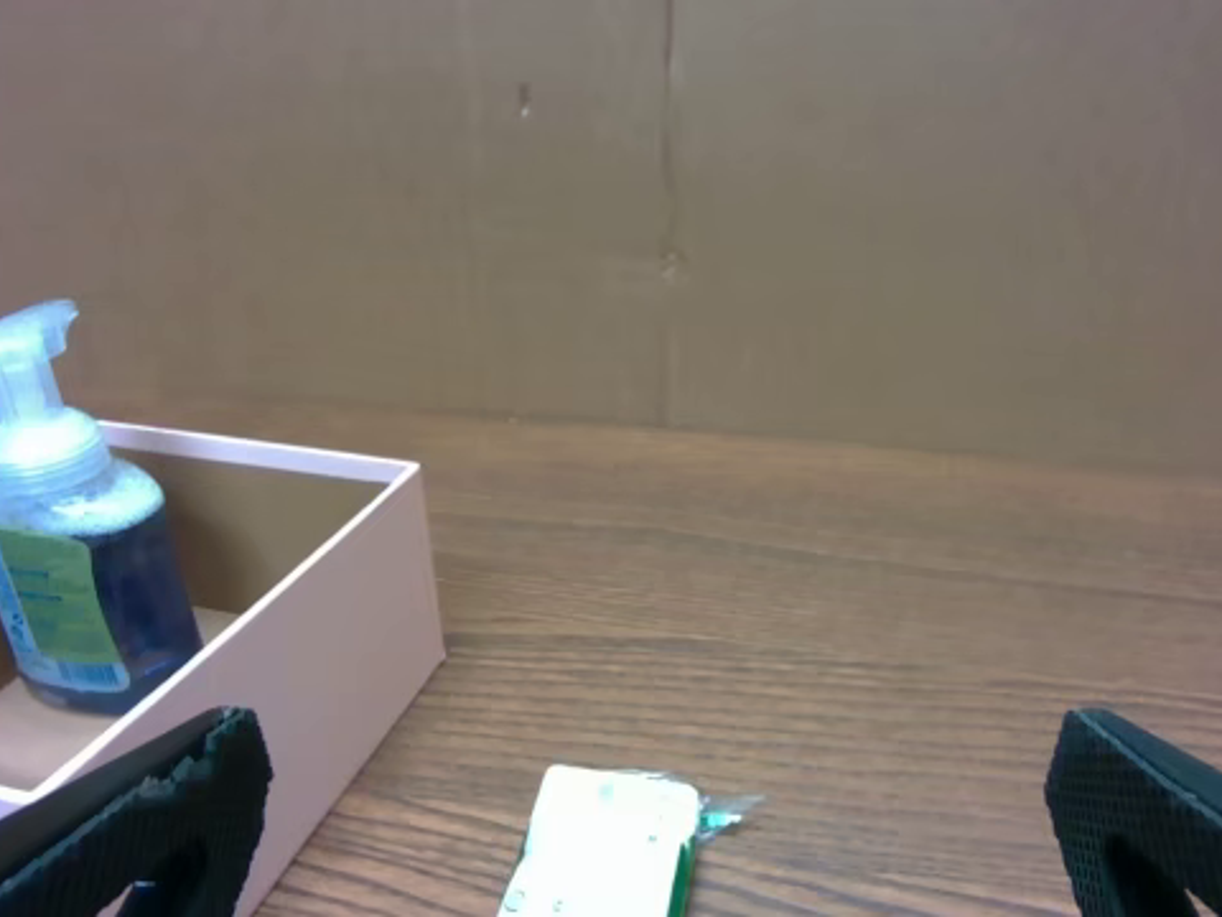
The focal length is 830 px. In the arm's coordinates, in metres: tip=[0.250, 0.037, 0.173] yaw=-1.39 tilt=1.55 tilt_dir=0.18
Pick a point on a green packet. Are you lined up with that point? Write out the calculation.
Green packet: at (622, 824)
Going straight down, the gripper lands: below the image
Offset right in the image ≈ -0.007 m
Offset up in the image ≈ 0.127 m
Image right, in the arm's axes = (cos(yaw), sin(yaw)) = (cos(-1.39), sin(-1.39)) = (0.180, -0.984)
Image up, in the arm's axes = (-sin(yaw), cos(yaw)) = (0.984, 0.180)
Move = offset right · image right + offset up · image up = -0.007 · (0.180, -0.984) + 0.127 · (0.984, 0.180) = (0.124, 0.030) m
Goal = tip + move = (0.250, 0.037) + (0.124, 0.030) = (0.374, 0.067) m
Distance to move = √(0.124² + 0.030²) = 0.128 m
Lined up (within 0.02 m)? 0.128 ≥ 0.02, so no
